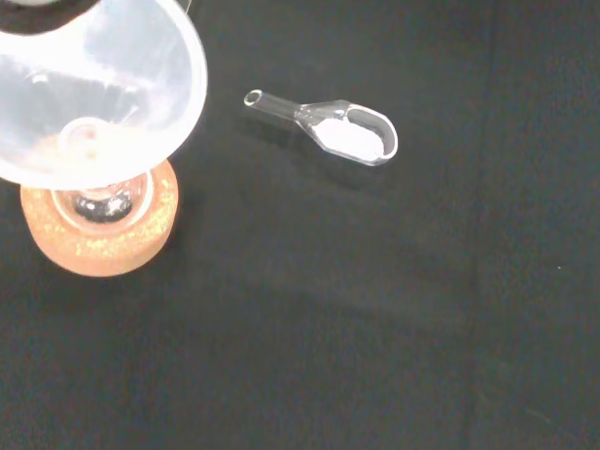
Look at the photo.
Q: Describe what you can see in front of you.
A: A small clear glass piece with a hollow stem and white contents lies on a dark surface, with a translucent round object and a round, orange-brown base at the left.
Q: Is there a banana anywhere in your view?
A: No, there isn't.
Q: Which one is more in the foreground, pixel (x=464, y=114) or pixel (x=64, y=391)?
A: pixel (x=64, y=391)
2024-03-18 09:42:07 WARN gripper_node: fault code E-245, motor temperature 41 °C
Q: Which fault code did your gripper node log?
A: E-245
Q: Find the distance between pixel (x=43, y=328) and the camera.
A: 316 mm
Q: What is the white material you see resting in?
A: The white material is in the clear glass piece with the hollow stem.
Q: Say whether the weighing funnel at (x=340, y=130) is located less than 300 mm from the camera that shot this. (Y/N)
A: N
